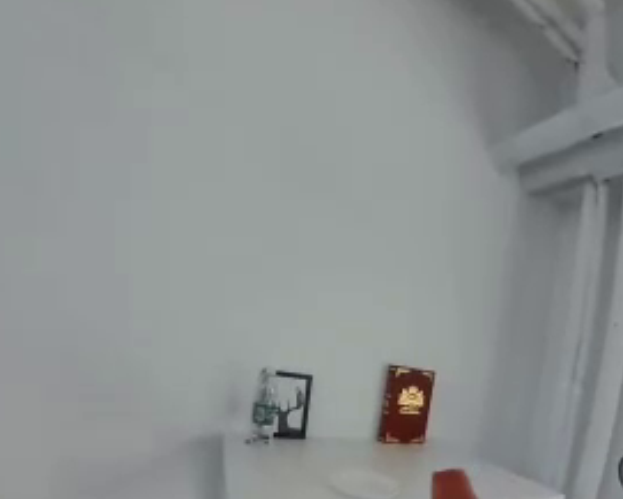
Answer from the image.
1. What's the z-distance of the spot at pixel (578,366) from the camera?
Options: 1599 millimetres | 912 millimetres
912 millimetres
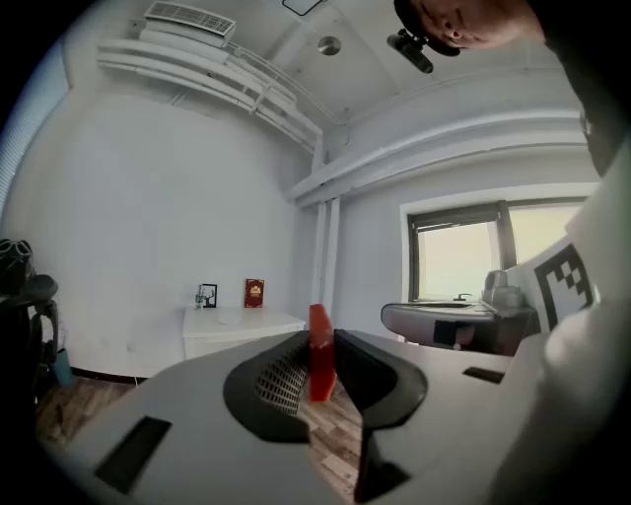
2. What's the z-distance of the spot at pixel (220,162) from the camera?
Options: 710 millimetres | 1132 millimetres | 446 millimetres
1132 millimetres
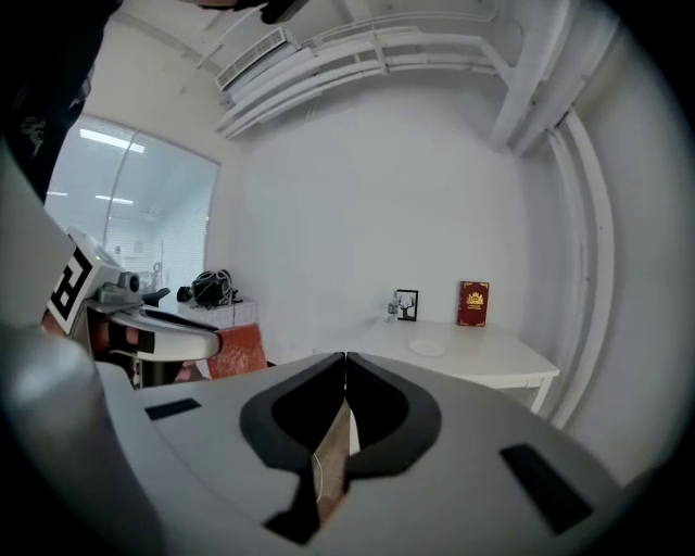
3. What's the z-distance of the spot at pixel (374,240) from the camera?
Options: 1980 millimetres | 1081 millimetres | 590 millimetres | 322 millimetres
1081 millimetres
